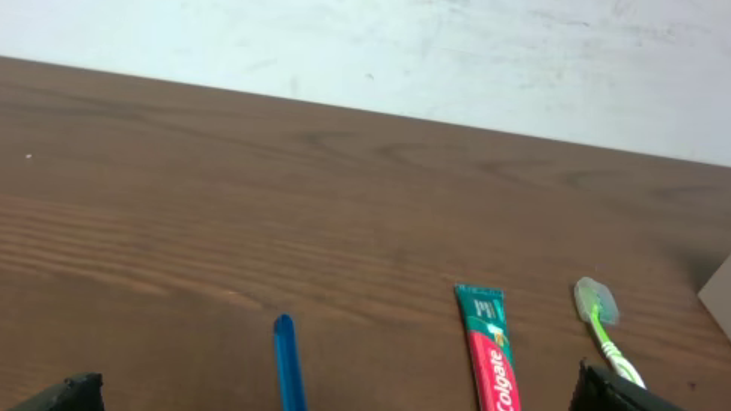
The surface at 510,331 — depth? approximately 34.2 centimeters
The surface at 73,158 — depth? approximately 41.4 centimeters
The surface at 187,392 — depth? approximately 25.6 centimeters
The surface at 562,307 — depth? approximately 37.2 centimeters
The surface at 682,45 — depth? approximately 56.4 centimeters
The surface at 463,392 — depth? approximately 29.2 centimeters
